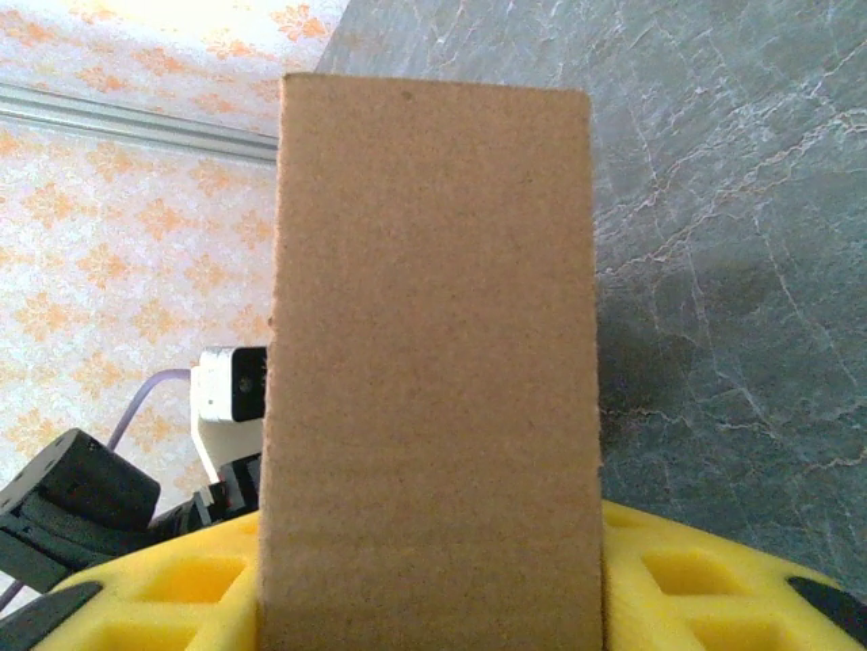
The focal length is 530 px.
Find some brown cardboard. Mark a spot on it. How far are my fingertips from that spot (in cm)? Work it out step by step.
Where the fingertips would meet: pixel (441, 520), depth ≈ 9.3 cm
Brown cardboard: pixel (431, 521), depth ≈ 6.7 cm
Ahead = object depth - fingertip depth = 6.7 - 9.3 = -2.6 cm
Right of the fingertips ≈ -0.1 cm
Down from the fingertips ≈ -1.0 cm
Total distance = sqrt(ahead^2 + right^2 + down^2) = sqrt((-2.6)^2 + (-0.1)^2 + (-1.0)^2) = 2.8 cm
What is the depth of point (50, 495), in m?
0.267
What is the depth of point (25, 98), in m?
0.644
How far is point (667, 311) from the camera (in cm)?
16.5
